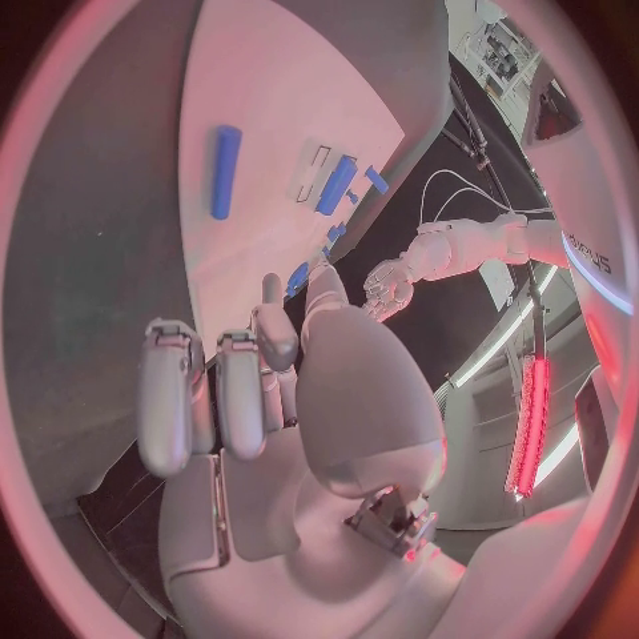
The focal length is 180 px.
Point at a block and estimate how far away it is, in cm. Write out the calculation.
Location: (334, 184)
Edges: (321, 212), (352, 158)
Apparent size = sqrt((352 - 321)^2 + (212 - 158)^2) = 62 px
Real size ≈ 6.2 cm
Distance = focal length * real size / apparent size = 180 * 6.2 / 62 = 18.0 cm
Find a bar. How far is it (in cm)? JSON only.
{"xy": [226, 172], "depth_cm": 8.4}
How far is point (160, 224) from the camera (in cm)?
8.5
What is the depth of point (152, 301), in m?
0.116
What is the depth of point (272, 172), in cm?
12.8
